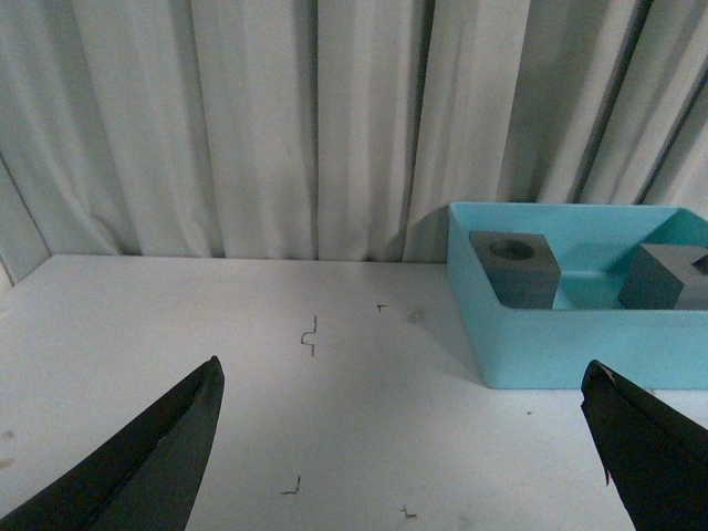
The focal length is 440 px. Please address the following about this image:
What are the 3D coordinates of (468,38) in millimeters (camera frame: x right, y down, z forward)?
(118, -241, 452)

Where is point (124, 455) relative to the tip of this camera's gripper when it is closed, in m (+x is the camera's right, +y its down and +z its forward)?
(-0.045, 0.008, -0.032)

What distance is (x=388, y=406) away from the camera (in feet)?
1.368

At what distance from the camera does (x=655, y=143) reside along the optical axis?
0.535 m

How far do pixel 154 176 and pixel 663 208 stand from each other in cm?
65.5

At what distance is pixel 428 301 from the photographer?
56.3 centimetres

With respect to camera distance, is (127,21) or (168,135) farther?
(168,135)

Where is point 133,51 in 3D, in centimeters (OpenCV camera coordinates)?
(-23.6, -23.7, 46.9)

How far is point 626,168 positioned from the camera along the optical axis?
55.2 centimetres

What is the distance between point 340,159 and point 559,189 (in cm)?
28.7

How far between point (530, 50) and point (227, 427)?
50.1 cm

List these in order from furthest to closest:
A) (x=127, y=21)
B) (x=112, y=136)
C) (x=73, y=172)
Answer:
(x=73, y=172), (x=112, y=136), (x=127, y=21)

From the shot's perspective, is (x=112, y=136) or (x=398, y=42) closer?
(x=398, y=42)

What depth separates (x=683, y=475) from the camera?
0.073 m

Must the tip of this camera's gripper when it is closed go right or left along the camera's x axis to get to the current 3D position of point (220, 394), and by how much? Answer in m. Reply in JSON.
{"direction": "left", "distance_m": 0.040}

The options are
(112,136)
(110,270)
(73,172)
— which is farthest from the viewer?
(110,270)

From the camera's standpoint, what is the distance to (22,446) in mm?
374

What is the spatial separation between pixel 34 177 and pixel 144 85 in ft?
0.680

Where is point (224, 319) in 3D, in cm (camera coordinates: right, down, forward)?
(-15.5, 5.6, 52.7)

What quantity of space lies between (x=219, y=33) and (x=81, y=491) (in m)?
0.493

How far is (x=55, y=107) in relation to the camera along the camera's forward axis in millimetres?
513

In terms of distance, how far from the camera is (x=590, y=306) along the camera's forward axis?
0.551m

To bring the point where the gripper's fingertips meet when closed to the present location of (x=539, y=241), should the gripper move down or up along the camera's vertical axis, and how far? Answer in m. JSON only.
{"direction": "up", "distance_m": 0.056}

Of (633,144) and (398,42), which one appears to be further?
(633,144)

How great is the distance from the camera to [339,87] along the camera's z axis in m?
0.483

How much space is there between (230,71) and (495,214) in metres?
0.360

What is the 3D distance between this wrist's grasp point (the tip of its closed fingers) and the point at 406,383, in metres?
0.355
